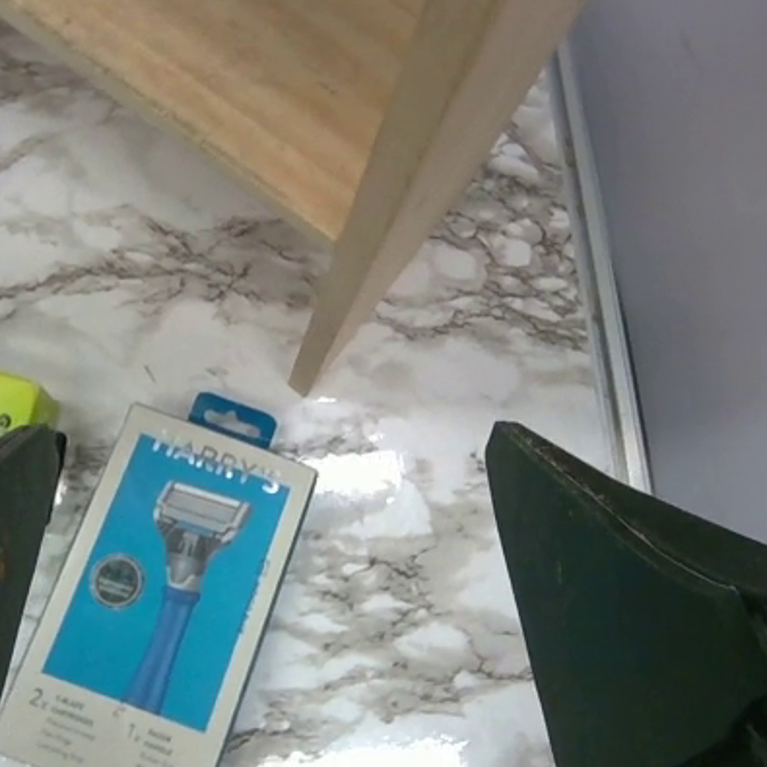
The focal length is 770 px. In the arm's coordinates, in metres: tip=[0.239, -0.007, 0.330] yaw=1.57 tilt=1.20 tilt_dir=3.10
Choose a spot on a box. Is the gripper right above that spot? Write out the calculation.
Box: at (134, 668)
Going straight down, the gripper lands at: (240, 543)
Offset right in the picture ≈ -0.054 m
Offset up in the picture ≈ -0.063 m
Picture right, in the arm's axes = (cos(yaw), sin(yaw)) = (cos(1.57), sin(1.57)) = (0.001, 1.000)
Picture up, in the arm's axes = (-sin(yaw), cos(yaw)) = (-1.000, 0.001)
Move = offset right × picture right + offset up × picture up = -0.054 × (0.001, 1.000) + (-0.063) × (-1.000, 0.001) = (0.063, -0.054) m
Target = tip + move = (0.239, -0.007) + (0.063, -0.054) = (0.302, -0.061) m
Length of the move = √(0.063² + (-0.054)²) = 0.083 m
Lined up (within 0.02 m)? 0.083 ≥ 0.02, so no
